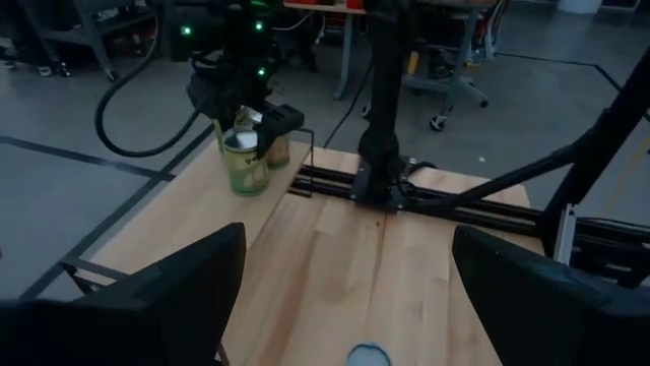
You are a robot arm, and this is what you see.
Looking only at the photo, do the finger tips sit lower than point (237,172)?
Yes.
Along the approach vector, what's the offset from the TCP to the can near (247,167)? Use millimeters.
404 mm more.
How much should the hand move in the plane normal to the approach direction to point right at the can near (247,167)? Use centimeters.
It's 13.8 cm to the left and 9.5 cm down.
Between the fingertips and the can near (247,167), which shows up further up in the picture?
In the picture, the can near (247,167) appears further up.
